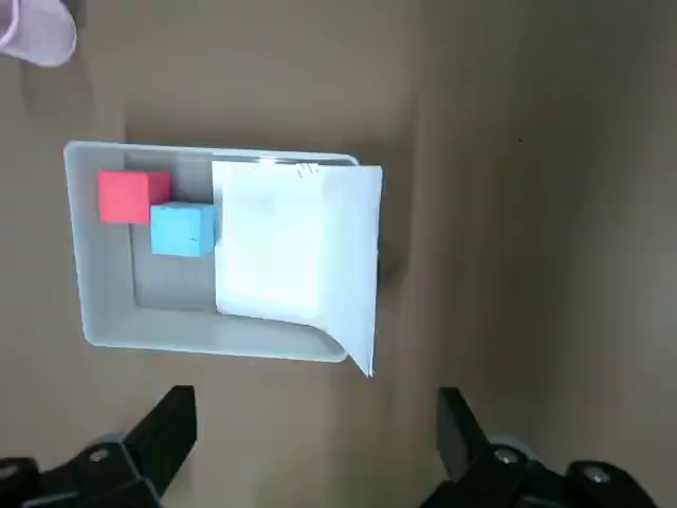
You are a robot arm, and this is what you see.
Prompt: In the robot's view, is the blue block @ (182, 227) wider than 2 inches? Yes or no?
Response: Yes

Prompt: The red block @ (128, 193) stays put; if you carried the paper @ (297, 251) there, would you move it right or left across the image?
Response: Left

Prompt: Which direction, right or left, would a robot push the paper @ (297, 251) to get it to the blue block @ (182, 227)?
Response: Left

